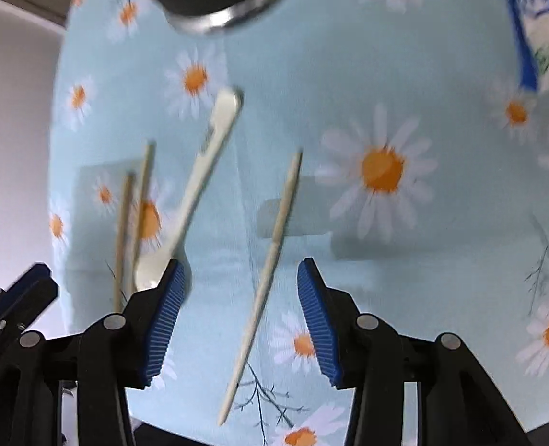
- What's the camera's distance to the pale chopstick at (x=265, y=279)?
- Roughly 165 millimeters from the viewpoint.
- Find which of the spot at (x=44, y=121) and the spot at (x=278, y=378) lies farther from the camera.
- Probably the spot at (x=44, y=121).
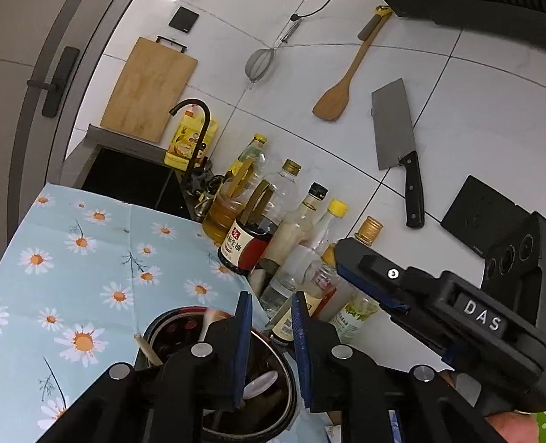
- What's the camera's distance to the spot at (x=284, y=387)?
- Roughly 159 millimeters from the viewpoint.
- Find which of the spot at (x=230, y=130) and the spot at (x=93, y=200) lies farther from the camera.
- Probably the spot at (x=230, y=130).
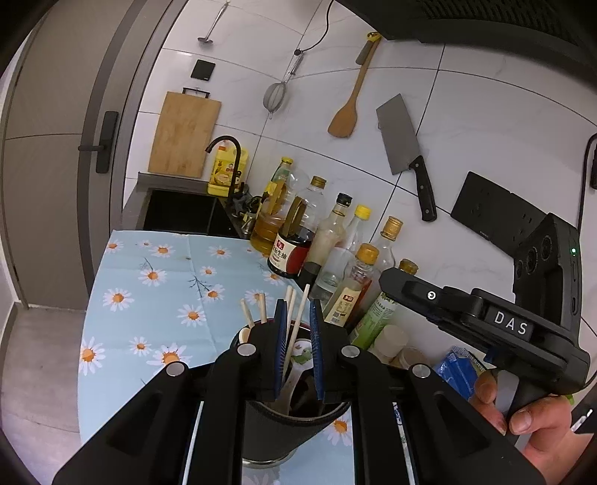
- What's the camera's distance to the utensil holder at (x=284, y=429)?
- Roughly 122 millimeters from the viewpoint.
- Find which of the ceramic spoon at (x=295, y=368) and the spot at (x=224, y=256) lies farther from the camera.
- Probably the spot at (x=224, y=256).
